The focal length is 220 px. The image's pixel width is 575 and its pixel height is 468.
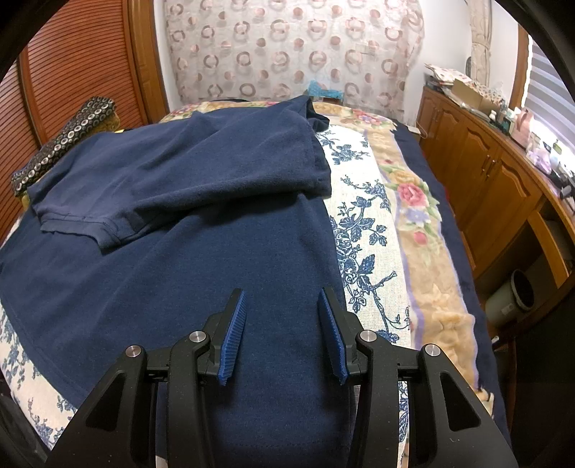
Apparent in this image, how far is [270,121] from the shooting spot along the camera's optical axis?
208 millimetres

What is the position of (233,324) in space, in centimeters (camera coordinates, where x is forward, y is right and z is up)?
(8.8, -2.1, -3.7)

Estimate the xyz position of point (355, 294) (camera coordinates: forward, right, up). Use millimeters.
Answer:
(129, 46, -35)

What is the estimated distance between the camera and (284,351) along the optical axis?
105mm

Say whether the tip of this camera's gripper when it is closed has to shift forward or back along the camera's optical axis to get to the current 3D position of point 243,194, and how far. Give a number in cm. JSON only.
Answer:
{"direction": "forward", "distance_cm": 2.4}

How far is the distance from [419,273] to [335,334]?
0.452 metres

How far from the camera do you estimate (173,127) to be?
0.254 metres

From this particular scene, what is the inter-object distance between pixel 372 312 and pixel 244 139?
7.12 inches

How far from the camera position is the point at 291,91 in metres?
1.636

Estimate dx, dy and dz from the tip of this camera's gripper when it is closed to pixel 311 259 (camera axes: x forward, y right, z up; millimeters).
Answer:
(8, 18, 23)

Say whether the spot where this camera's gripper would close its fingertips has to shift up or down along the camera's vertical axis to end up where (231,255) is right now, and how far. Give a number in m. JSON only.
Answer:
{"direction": "up", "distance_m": 0.025}

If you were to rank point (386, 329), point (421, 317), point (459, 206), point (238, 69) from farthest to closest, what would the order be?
point (238, 69)
point (459, 206)
point (421, 317)
point (386, 329)

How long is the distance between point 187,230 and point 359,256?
4.75 inches

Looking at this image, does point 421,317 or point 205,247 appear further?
point 421,317

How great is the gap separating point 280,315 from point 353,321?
0.144 ft

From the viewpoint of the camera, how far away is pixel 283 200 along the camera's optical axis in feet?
0.545

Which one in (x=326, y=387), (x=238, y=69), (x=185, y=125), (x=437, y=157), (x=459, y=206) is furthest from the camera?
(x=238, y=69)

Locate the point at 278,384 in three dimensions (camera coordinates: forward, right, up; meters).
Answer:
(0.093, -0.001, -0.073)

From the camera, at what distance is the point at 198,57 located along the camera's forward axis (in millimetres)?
1425

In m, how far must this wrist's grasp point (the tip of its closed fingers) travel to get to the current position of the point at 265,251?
0.032

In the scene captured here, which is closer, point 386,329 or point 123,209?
point 386,329

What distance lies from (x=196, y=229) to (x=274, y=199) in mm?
62

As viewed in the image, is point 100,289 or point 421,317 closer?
point 100,289

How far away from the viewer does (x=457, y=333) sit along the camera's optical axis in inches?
12.20

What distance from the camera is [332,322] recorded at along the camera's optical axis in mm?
87

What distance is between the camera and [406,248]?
473 mm

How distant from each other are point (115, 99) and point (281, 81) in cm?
136.0
